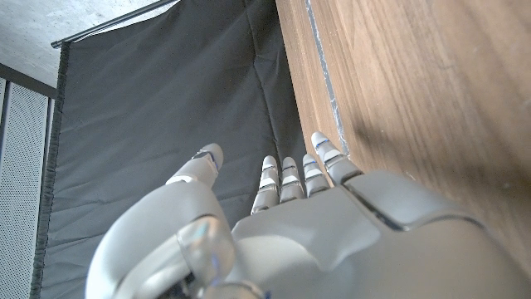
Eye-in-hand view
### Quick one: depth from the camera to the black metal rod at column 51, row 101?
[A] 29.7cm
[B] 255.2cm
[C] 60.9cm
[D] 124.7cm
D

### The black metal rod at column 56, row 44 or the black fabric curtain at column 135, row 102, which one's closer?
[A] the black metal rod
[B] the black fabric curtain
B

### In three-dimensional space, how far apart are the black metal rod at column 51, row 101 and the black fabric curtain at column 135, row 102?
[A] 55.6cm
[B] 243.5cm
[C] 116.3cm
C

